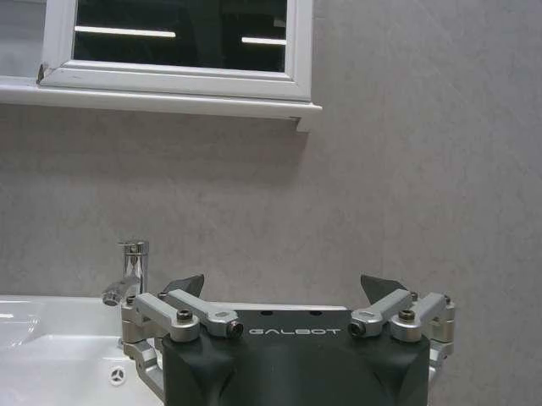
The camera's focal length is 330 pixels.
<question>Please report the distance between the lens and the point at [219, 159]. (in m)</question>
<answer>0.687 m</answer>
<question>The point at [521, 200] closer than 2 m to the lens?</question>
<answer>Yes</answer>
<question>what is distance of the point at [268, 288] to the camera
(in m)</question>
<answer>0.672 m</answer>
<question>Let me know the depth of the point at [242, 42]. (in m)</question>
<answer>0.618 m</answer>
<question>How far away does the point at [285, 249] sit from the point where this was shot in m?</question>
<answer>0.680 m</answer>
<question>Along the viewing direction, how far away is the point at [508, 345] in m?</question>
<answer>0.683 m</answer>
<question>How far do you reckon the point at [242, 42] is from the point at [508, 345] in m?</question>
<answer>0.815 m</answer>
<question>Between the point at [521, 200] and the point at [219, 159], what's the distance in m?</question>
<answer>0.654 m</answer>
